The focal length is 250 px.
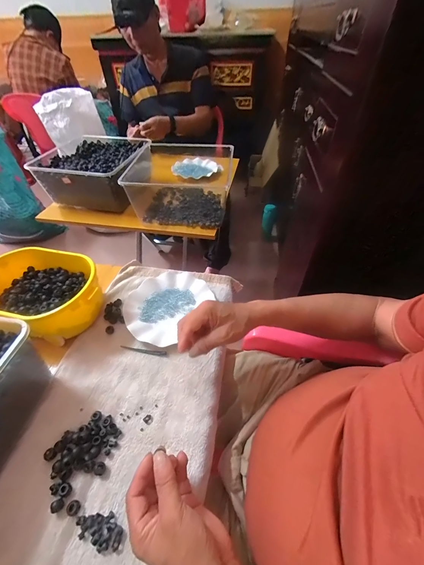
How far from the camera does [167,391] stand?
0.42 meters

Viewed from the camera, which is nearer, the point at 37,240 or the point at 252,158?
the point at 37,240

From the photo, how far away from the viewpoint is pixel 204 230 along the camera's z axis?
0.77 metres

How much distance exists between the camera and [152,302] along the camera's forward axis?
1.770ft

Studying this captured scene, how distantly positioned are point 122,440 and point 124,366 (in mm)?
119

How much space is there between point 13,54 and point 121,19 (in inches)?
37.91

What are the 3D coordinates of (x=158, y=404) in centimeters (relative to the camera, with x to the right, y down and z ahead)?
(-8.8, 20.0, 40.6)

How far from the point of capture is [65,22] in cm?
191.9

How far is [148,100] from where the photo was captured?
1.25m

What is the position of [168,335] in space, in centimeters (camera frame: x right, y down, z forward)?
(-8.4, 10.2, 47.6)

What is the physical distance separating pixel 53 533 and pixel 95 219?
2.441 ft

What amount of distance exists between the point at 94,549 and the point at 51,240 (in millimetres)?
1672

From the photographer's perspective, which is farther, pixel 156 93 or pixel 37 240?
pixel 37 240

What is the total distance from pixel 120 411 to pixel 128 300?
0.21m

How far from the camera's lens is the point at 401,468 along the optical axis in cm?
21.2

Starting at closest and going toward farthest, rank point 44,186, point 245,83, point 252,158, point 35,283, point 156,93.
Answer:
1. point 35,283
2. point 44,186
3. point 156,93
4. point 245,83
5. point 252,158

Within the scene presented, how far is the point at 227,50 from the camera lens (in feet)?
4.21

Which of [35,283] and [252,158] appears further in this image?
[252,158]

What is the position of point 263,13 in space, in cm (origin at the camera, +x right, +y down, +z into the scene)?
(33.2, -174.0, 160.9)

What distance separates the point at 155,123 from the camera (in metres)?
1.07

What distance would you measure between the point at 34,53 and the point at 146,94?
80.9 centimetres

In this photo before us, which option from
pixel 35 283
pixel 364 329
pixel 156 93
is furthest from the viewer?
pixel 156 93

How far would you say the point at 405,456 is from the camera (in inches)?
8.46
